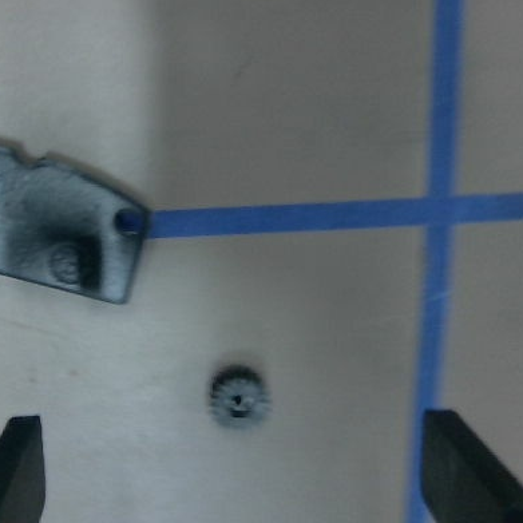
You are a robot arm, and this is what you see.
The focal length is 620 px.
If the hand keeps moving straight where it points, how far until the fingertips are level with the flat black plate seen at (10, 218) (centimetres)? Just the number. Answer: 5.0
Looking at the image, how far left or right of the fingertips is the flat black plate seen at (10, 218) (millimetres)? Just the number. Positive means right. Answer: -69
